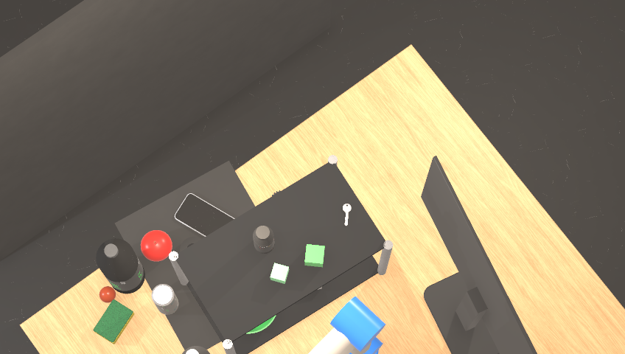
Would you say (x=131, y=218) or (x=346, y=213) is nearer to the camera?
(x=346, y=213)

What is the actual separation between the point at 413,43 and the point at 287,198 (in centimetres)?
123.6

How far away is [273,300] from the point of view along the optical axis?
3.323 metres

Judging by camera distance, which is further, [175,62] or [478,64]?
[478,64]

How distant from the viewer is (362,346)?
10.126 ft

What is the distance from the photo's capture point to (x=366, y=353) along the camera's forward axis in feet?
11.317

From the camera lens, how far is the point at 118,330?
358.8 cm

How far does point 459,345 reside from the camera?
3.603 metres

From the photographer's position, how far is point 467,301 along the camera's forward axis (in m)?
3.408

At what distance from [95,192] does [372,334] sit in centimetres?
150.6

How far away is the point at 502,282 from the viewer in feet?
11.982

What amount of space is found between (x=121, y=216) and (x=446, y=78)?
3.412ft

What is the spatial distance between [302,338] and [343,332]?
0.528 metres

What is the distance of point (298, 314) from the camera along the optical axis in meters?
3.618

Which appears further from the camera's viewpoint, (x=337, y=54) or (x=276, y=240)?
(x=337, y=54)

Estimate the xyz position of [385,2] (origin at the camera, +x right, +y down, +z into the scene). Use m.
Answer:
(0.218, -0.524, 4.509)

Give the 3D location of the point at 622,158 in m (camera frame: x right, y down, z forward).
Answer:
(0.908, -0.055, 4.390)
